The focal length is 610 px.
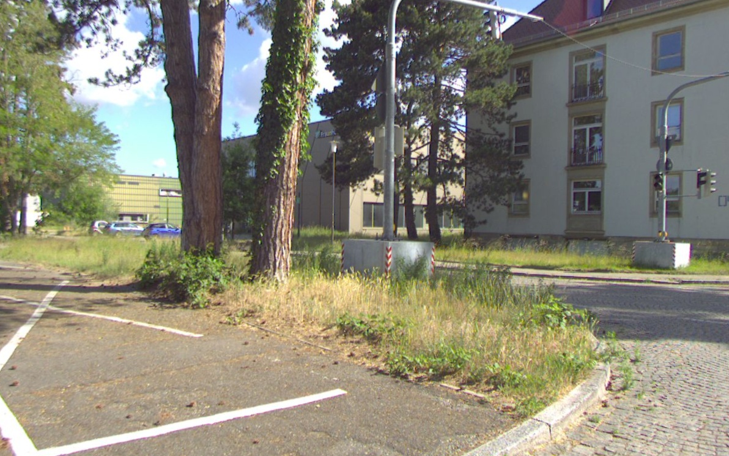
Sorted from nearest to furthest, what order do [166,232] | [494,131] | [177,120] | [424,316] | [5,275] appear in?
[424,316] → [177,120] → [5,275] → [166,232] → [494,131]

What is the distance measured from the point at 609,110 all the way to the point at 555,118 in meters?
3.18

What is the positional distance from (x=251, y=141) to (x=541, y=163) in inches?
1160

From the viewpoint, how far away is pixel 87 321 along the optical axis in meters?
7.54

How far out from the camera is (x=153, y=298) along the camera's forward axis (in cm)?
953

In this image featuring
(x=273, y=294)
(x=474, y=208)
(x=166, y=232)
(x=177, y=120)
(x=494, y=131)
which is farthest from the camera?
(x=494, y=131)

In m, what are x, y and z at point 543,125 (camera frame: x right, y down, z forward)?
(10.48, -5.79, 36.93)

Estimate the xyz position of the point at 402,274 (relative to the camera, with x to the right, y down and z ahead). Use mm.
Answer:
(590, 720, 9840)

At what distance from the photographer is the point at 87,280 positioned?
11812mm

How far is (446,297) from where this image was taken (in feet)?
31.7

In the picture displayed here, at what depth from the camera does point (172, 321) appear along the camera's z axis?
25.3 feet

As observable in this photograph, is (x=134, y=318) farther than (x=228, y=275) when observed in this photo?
No

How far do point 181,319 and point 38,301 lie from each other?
107 inches

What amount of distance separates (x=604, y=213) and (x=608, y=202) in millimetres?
599

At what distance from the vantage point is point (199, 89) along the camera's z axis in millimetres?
10077

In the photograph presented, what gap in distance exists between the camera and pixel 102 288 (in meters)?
10.4

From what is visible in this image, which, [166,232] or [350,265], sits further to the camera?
[166,232]

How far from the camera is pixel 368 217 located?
223 feet

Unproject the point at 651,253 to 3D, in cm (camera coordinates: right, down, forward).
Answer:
(1011, 87, 2268)

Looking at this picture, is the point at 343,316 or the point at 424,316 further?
the point at 424,316

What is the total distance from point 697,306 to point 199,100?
9.91 m

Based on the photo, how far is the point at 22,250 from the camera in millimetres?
19656

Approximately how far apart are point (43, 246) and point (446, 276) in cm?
1597
